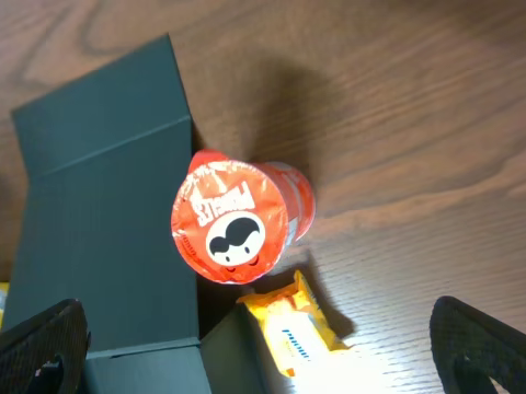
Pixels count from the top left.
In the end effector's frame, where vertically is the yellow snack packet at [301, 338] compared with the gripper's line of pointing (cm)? 13.7 down
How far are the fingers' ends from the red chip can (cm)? 11.0
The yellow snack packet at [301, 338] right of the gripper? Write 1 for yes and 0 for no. 1
